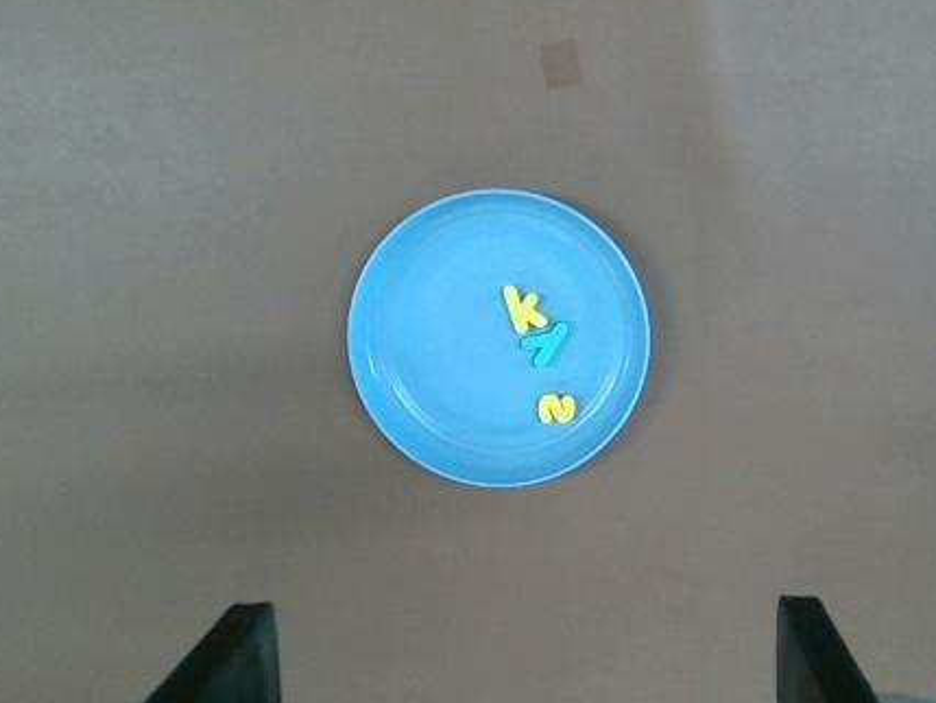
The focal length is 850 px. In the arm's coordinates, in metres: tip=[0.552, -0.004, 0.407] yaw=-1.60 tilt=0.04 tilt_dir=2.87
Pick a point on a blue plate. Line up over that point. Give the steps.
Blue plate: pixel (454, 383)
Where the gripper would land: (575, 312)
Gap right in the picture ≈ -0.084 m
Gap up in the picture ≈ -0.047 m
Picture right, in the arm's axes = (cos(yaw), sin(yaw)) = (cos(-1.60), sin(-1.60)) = (-0.029, -1.000)
Picture up, in the arm's axes = (-sin(yaw), cos(yaw)) = (1.000, -0.029)
Move = gap right · picture right + gap up · picture up = -0.084 · (-0.029, -1.000) + (-0.047) · (1.000, -0.029) = (-0.045, 0.085) m
Target = tip + move = (0.552, -0.004) + (-0.045, 0.085) = (0.507, 0.081) m
Length of the move = √((-0.045)² + 0.085²) = 0.096 m
Already lined up (within 0.02 m)? 0.096 ≥ 0.02, so no
